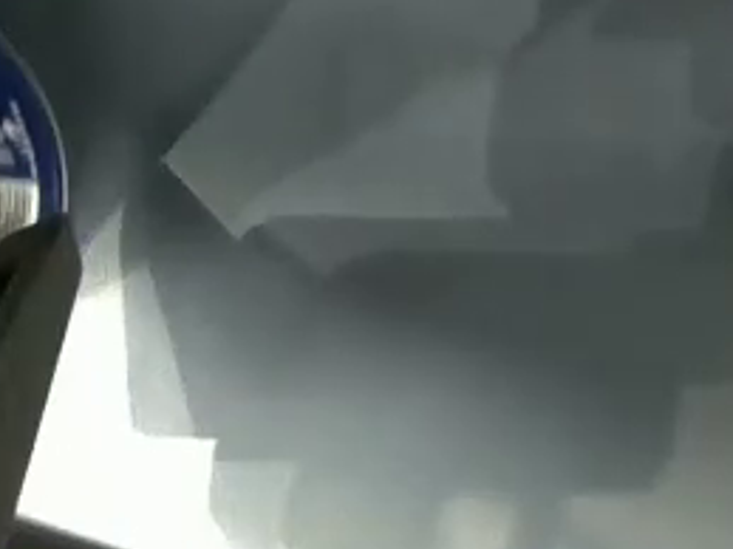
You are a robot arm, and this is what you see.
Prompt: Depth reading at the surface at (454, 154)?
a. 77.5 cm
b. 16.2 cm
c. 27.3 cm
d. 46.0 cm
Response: b

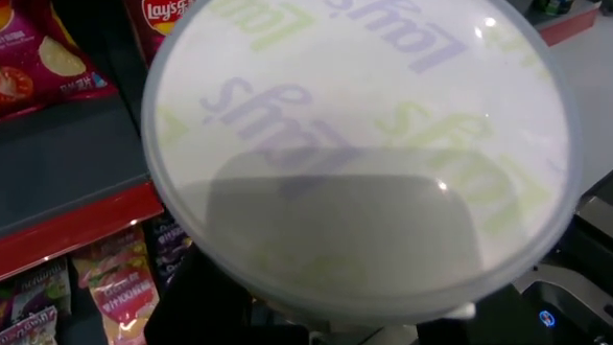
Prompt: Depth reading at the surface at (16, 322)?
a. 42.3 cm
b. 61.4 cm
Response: b

